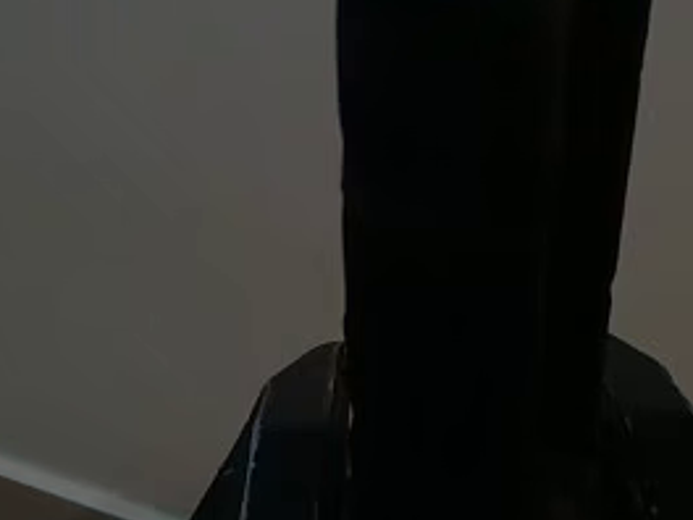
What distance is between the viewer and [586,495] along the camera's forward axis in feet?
0.237

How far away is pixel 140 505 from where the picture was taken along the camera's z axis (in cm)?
76.0

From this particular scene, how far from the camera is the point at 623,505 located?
7.4 cm

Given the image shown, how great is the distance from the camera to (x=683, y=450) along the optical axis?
0.252ft
